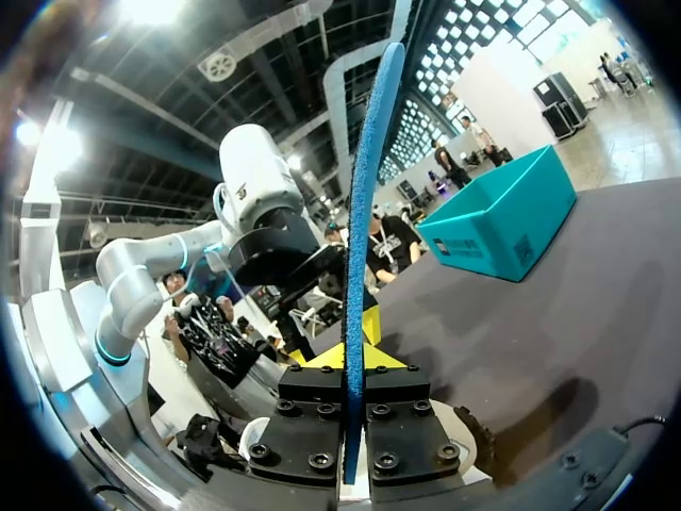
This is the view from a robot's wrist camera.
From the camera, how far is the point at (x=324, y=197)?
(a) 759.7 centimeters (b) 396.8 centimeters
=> a
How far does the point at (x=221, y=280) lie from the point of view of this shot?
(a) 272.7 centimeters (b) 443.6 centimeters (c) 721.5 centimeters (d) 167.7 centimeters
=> d
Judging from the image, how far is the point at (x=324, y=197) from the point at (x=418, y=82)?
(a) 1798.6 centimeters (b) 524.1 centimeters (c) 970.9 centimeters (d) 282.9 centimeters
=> b
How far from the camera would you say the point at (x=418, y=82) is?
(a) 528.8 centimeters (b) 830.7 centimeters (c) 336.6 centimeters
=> a
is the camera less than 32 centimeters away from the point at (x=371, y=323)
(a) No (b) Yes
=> b
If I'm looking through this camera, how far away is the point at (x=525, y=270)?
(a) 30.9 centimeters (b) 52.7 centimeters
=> a
